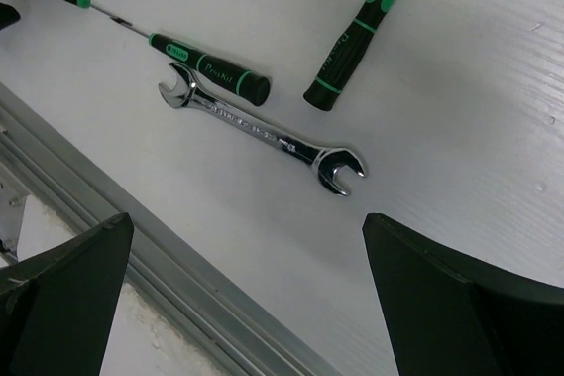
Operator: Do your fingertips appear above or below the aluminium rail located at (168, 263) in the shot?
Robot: above
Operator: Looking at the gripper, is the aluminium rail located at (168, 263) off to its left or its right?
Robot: left
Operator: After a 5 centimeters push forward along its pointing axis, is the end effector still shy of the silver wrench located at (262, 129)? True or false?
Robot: true
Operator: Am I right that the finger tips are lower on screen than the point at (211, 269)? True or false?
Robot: false
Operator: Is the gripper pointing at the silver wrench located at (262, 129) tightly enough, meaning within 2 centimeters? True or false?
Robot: false
